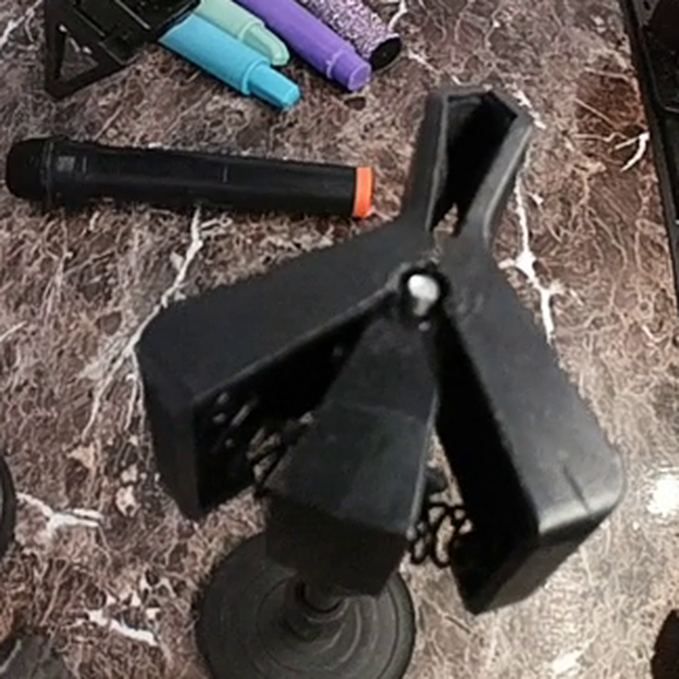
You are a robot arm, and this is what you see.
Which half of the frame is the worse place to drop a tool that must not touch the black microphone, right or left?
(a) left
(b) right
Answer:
a
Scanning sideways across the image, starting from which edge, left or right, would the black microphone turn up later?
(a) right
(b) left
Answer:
a
